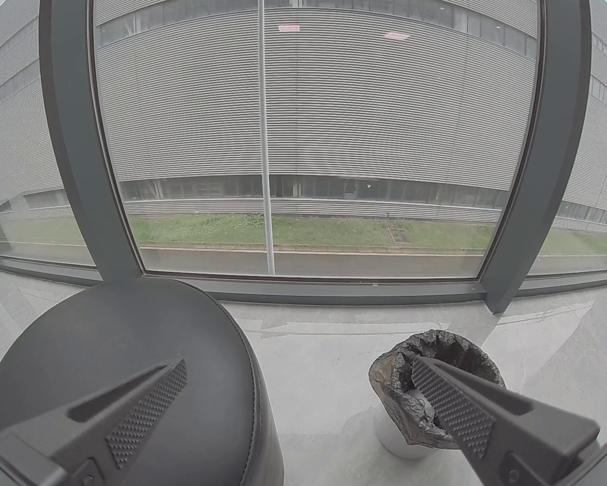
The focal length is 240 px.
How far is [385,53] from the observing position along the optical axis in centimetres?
51.4

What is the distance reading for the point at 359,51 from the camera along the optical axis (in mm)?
515

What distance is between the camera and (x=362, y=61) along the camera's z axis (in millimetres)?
528

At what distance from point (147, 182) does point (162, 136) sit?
167 mm

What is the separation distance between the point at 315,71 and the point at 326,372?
0.81 meters

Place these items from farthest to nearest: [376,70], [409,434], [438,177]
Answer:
1. [438,177]
2. [376,70]
3. [409,434]

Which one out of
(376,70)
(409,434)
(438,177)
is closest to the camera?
(409,434)

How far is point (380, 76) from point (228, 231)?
0.66 meters

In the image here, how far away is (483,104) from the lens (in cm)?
56.0

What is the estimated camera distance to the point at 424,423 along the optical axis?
29.4cm

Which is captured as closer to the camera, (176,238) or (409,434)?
(409,434)

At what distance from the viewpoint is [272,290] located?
32.43 inches

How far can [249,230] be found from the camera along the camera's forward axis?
31.17 inches

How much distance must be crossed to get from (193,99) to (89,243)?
0.57 meters

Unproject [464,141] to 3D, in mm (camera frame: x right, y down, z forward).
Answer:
(494, -310, 625)

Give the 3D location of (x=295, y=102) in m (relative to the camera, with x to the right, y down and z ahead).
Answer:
(-0.020, -0.376, 0.588)

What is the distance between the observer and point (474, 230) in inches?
30.85

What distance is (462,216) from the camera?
29.81 inches

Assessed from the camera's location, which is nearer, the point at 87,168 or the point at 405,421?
the point at 405,421

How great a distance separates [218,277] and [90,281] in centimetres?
60.4

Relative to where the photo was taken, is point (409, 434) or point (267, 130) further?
point (267, 130)

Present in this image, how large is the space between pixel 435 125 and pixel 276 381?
84.5 centimetres

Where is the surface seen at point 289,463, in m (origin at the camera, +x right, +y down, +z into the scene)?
(-0.027, 0.481, 0.411)
